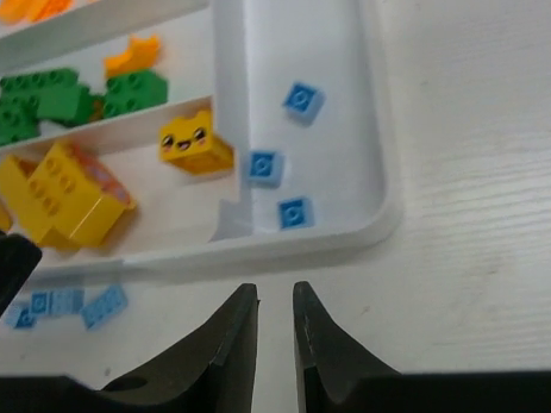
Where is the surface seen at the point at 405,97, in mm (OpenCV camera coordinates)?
(66, -55, 239)

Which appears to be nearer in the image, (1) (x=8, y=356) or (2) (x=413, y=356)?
(2) (x=413, y=356)

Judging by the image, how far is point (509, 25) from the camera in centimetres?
22.7

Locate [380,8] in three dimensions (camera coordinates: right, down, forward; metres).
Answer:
(0.056, -0.105, 0.255)

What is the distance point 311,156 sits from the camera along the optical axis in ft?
0.821

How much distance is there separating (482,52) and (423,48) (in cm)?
2.9

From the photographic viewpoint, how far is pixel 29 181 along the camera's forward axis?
0.275 m

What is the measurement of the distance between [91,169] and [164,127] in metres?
0.059

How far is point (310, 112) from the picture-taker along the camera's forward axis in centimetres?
24.8

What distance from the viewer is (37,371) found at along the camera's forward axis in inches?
11.68

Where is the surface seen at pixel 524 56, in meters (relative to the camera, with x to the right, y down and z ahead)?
(0.118, -0.071, 0.221)

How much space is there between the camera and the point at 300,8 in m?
0.272

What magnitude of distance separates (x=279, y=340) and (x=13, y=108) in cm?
23.1

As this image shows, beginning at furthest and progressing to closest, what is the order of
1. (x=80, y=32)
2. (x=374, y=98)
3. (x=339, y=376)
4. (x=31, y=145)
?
(x=80, y=32), (x=31, y=145), (x=374, y=98), (x=339, y=376)

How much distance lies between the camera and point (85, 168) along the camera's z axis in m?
0.271

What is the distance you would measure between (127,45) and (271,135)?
0.415 ft

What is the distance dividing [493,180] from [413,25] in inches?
3.62

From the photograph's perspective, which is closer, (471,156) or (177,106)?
(471,156)

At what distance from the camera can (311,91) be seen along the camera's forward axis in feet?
0.814

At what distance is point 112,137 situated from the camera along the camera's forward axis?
0.283 m

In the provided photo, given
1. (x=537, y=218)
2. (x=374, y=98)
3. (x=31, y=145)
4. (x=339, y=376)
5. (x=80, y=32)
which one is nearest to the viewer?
(x=339, y=376)

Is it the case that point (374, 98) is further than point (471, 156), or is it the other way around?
point (374, 98)
